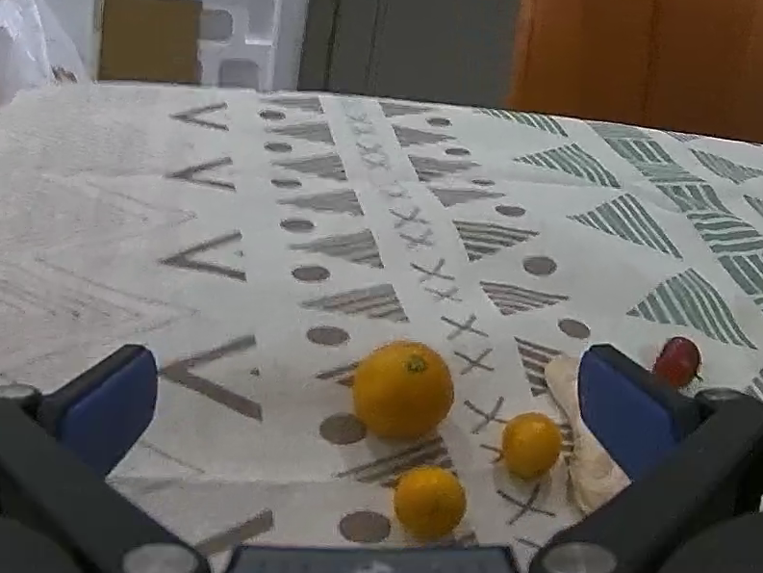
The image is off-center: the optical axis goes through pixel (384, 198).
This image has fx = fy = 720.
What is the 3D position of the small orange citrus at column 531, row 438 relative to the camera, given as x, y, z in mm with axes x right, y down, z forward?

(60, 96, 253)

